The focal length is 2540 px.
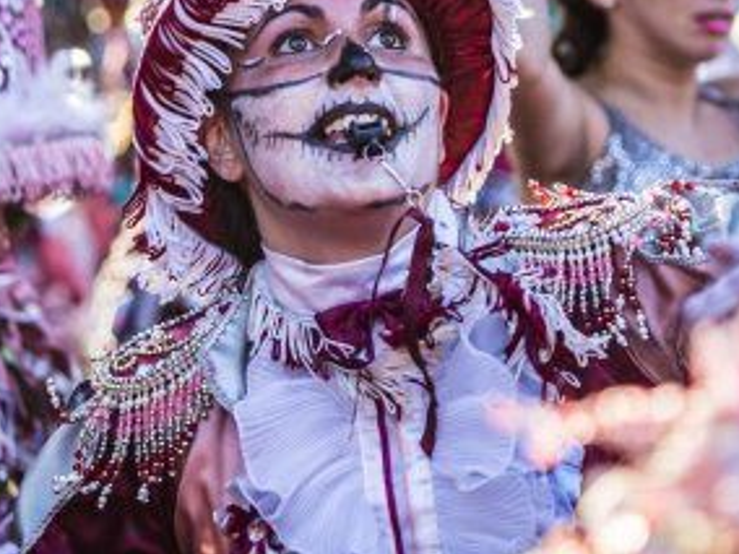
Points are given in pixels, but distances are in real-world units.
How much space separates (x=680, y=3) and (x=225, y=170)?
2036 mm

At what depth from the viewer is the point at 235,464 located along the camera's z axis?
362 cm

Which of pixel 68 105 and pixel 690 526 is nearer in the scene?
pixel 690 526

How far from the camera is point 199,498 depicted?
363cm

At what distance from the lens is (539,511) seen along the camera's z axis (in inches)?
137

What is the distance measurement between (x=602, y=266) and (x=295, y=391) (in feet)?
1.54

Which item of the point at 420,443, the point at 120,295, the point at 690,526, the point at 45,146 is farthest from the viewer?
the point at 120,295

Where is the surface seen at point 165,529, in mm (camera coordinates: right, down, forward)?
(-294, 363, 3670)

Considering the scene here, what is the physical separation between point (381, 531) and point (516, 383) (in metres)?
0.28

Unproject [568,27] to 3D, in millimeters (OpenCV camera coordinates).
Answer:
(459, -576, 5856)

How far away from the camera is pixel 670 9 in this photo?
5596 millimetres

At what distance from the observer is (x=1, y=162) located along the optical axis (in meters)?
5.18

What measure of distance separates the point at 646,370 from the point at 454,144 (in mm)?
567

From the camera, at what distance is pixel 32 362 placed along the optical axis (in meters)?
5.46

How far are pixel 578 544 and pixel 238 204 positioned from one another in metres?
2.02

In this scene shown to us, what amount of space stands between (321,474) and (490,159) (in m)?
0.63

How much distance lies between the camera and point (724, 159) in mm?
5619

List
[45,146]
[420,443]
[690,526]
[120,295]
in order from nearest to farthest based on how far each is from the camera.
1. [690,526]
2. [420,443]
3. [45,146]
4. [120,295]

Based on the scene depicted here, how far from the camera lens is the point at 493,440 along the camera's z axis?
3.50m

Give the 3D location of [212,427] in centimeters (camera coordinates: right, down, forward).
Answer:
(-23, 22, 365)

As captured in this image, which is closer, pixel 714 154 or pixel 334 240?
pixel 334 240

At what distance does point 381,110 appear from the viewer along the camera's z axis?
363 cm

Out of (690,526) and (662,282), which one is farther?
(662,282)
